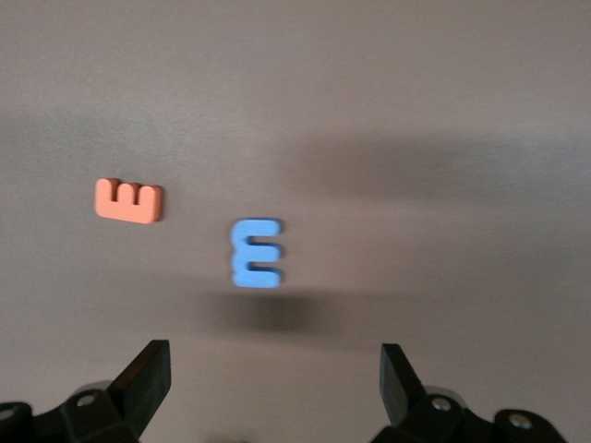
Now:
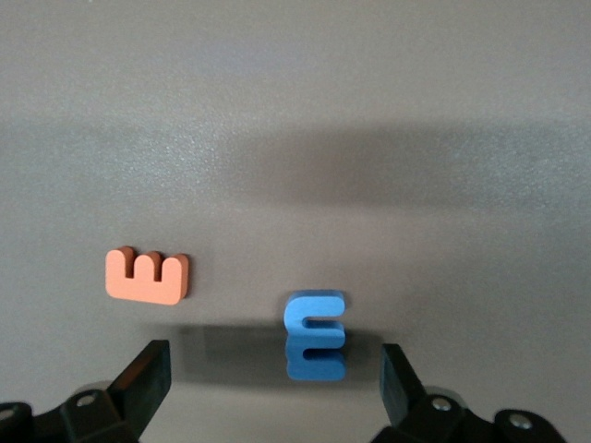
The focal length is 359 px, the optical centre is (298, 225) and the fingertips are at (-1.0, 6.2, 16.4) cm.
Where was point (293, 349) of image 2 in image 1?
[238, 262]
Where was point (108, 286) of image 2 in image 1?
[97, 207]
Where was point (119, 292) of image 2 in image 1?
[105, 212]
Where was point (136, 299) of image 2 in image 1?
[118, 218]
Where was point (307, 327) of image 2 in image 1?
[249, 244]
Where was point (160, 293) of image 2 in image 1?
[137, 214]
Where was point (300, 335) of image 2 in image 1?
[243, 250]
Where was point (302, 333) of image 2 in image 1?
[244, 249]
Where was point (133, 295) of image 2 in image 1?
[116, 215]
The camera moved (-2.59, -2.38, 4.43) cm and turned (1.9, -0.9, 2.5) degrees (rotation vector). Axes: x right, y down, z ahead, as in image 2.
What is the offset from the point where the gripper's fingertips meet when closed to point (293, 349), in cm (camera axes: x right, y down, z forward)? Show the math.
Match in image 1: (238, 262)
Lens distortion: small
Without the rotation = (238, 262) rotated by (-1.9, 0.9, -2.5) degrees = (245, 276)
Shift in y = 276 - 349 = -73 px
Pixels from centre = 276 - 225 = 51 px
Depth = (focal length * move down - pixels from centre * move ahead) / shift = (359 * (-2.38) - 51 * 4.43) / (-73) = (-854.42 - 225.93) / (-73) = -1080.35 / (-73) = 14.8 cm
Right of the camera = (x - centre x) * depth / focal length = (293 - 298) * 14.8 / 359 = -0.2 cm
Down from the camera = (y - centre y) * depth / focal length = (349 - 225) * 14.8 / 359 = 5.1 cm
From the fingertips = (right, down, depth) - fingertips = (-0.2, 5.1, 14.8) - (-1.0, 6.2, 16.4) = (0.8, -1.1, -1.6) cm
If I closed now, would that point be between the fingertips? maybe
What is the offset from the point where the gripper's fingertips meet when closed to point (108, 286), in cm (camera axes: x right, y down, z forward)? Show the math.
Match in image 1: (97, 207)
Lens distortion: small
Without the rotation = (97, 207) rotated by (-1.9, 0.9, -2.5) degrees = (104, 228)
Shift in y = 228 - 286 = -58 px
Pixels from centre = 228 - 225 = 3 px
Depth = (focal length * move down - pixels from centre * move ahead) / shift = (359 * (-2.38) - 3 * 4.43) / (-58) = (-854.42 - 13.29) / (-58) = -867.71 / (-58) = 15.0 cm
Right of the camera = (x - centre x) * depth / focal length = (108 - 298) * 15.0 / 359 = -7.9 cm
Down from the camera = (y - centre y) * depth / focal length = (286 - 225) * 15.0 / 359 = 2.5 cm
From the fingertips = (right, down, depth) - fingertips = (-7.9, 2.5, 15.0) - (-1.0, 6.2, 16.4) = (-6.9, -3.7, -1.4) cm
If I closed now, would that point be between the fingertips? no
